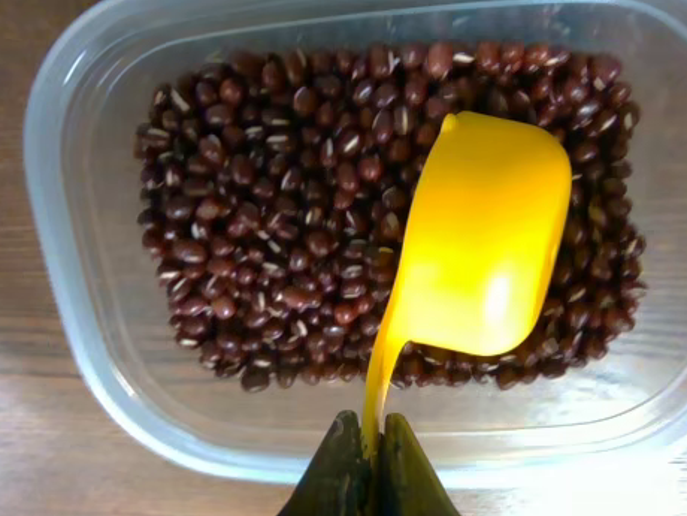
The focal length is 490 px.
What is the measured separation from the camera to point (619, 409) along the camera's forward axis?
18.3cm

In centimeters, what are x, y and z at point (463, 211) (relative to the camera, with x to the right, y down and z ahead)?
(2.8, -1.1, 11.1)

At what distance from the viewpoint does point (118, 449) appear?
0.744 feet

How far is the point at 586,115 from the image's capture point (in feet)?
0.420

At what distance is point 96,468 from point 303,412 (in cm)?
10.7

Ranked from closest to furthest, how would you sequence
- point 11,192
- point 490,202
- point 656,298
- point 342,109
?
point 490,202 → point 342,109 → point 656,298 → point 11,192

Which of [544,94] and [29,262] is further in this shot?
[29,262]

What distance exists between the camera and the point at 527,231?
0.362 feet

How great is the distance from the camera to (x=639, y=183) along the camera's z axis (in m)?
0.159

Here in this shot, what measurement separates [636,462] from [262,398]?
157 millimetres

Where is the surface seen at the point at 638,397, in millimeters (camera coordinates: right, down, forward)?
(115, 54, 181)

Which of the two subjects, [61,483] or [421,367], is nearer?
[421,367]

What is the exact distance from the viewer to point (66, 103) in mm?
181

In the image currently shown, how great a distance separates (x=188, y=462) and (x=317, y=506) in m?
0.176

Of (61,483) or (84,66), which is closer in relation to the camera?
(84,66)

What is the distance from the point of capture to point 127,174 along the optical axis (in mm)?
188

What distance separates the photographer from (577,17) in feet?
0.487

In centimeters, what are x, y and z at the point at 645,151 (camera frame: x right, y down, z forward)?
(10.2, -3.6, 15.6)

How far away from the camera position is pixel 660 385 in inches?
6.99

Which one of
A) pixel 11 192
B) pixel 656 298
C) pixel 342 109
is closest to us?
pixel 342 109

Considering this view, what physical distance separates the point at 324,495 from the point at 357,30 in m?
0.143

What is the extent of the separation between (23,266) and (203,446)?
10.6cm

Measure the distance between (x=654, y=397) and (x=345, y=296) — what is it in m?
0.134
